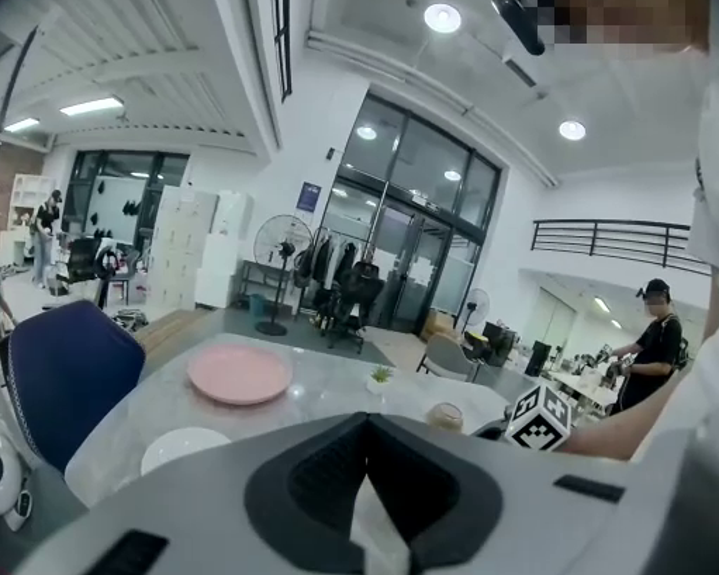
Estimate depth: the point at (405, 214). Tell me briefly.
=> Close to 4.06 m.
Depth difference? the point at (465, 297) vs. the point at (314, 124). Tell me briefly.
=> 1.35 m more distance.
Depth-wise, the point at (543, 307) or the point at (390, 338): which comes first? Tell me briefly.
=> The point at (390, 338) is nearer.
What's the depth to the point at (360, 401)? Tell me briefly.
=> It's about 0.52 m away.
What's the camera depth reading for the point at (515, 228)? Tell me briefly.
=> Somewhere near 4.32 m.
